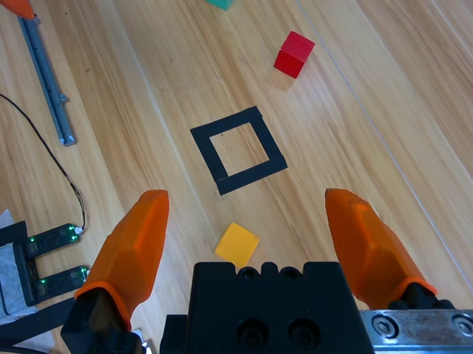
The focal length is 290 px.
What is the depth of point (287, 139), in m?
0.414
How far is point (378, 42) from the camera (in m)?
0.482
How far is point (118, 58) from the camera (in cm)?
41.5
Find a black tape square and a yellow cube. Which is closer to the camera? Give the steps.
Black tape square: at (227, 184), depth ≈ 38.5 cm
Yellow cube: at (237, 245), depth ≈ 32.7 cm
Depths: 32.7 < 38.5
Closer to the camera: yellow cube
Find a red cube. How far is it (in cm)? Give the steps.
Location: (296, 49)
Opposite edges: (281, 48), (305, 61)
Apparent size = √((305 − 281)² + (61 − 48)²) = 27 px
Actual size ≈ 3.9 cm
Depth = focal length × actual size ÷ apparent size = 290 × 3.9 ÷ 27 = 41.9 cm
